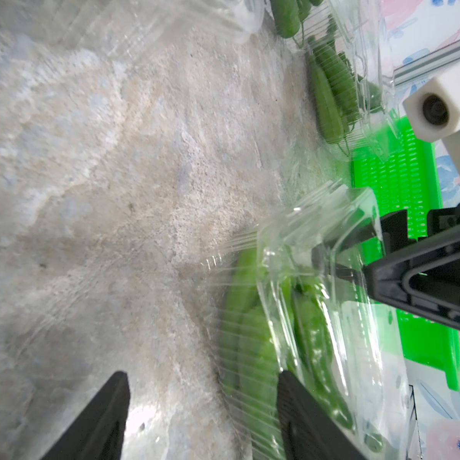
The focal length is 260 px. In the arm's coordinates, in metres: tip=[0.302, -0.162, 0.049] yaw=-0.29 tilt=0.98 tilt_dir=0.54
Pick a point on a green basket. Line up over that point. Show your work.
Green basket: pixel (402, 181)
Where the gripper would land: (150, 361)
Gap right in the image ≈ 0.352 m
Gap up in the image ≈ 0.163 m
Image right, in the arm's axes = (cos(yaw), sin(yaw)) = (cos(-0.29), sin(-0.29)) = (0.958, -0.286)
Image up, in the arm's axes = (-sin(yaw), cos(yaw)) = (0.286, 0.958)
Move = gap right · image right + gap up · image up = 0.352 · (0.958, -0.286) + 0.163 · (0.286, 0.958) = (0.384, 0.055) m
Target = tip + move = (0.302, -0.162) + (0.384, 0.055) = (0.686, -0.107) m
Distance to move = √(0.384² + 0.055²) = 0.388 m
Lined up already (within 0.02 m)? 0.388 ≥ 0.02, so no
